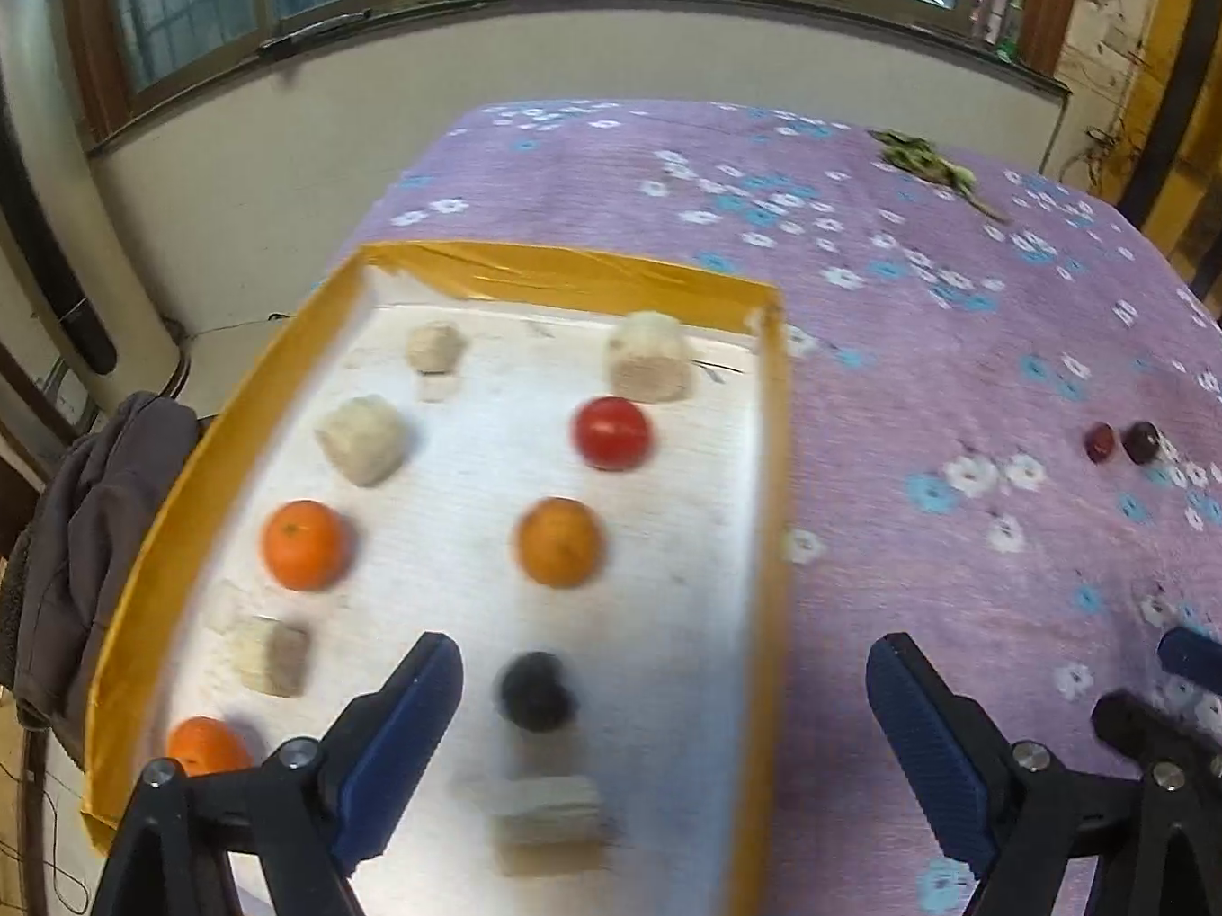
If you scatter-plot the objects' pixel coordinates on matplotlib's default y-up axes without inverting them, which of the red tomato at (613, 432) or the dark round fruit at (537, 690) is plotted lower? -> The red tomato
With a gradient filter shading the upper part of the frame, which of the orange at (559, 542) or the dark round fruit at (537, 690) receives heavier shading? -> The orange
